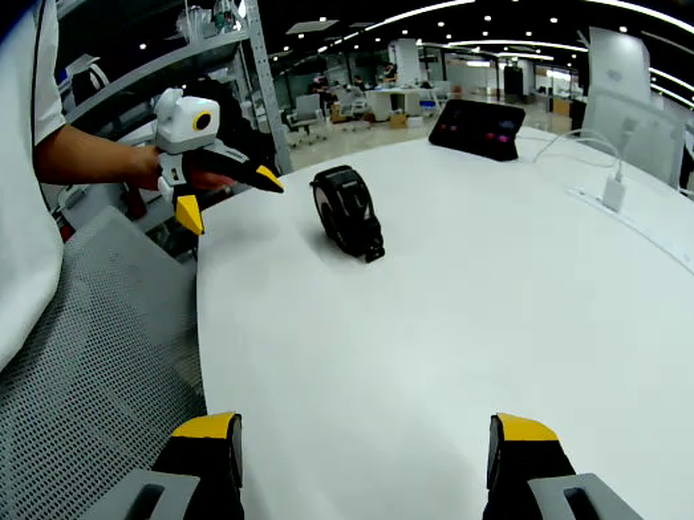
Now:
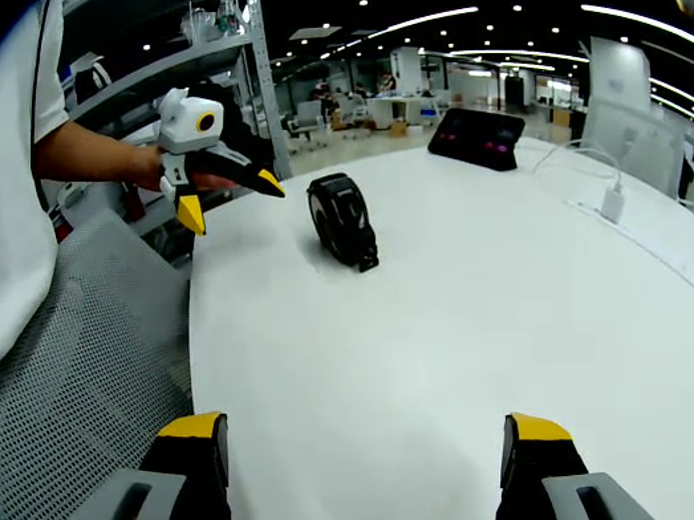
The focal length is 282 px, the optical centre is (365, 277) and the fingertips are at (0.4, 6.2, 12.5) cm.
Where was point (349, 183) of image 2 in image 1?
[354, 175]
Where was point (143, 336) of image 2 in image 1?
[151, 332]
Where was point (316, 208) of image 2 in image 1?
[321, 201]
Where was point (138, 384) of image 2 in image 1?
[145, 380]
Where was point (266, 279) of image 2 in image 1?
[268, 273]
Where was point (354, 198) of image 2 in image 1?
[360, 190]
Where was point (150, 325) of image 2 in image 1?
[157, 321]
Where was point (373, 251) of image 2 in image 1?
[378, 242]
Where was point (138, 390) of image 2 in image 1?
[145, 387]
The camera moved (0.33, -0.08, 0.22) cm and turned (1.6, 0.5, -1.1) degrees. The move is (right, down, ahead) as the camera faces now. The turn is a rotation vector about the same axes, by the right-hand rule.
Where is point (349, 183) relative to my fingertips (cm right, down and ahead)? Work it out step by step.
Match in image 1: (354, 175)
Lens distortion: small
Corrected for the turn = (354, 175) rotated by (-1.6, -0.5, 1.1) degrees = (354, 184)
Disparity in x = 354 - 349 = 5 px, too small to triangulate
Depth by eye ≈ 28.2 cm
Right of the camera ≈ -1.6 cm
Down from the camera ≈ -9.8 cm
From the fingertips = (right, down, depth) - fingertips = (-1.6, -9.8, 28.2) - (0.4, 6.2, 12.5) = (-2.0, -16.0, 15.7) cm
If I closed now, would that point be between the fingertips? no
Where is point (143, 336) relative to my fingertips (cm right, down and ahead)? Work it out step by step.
Match in image 1: (151, 332)
Lens distortion: too large to triangulate
Depth by eye ≈ 20.6 cm
Right of the camera ≈ -21.3 cm
Down from the camera ≈ 5.7 cm
From the fingertips = (right, down, depth) - fingertips = (-21.3, 5.7, 20.6) - (0.4, 6.2, 12.5) = (-21.7, -0.5, 8.1) cm
If I closed now, would that point be between the fingertips? no
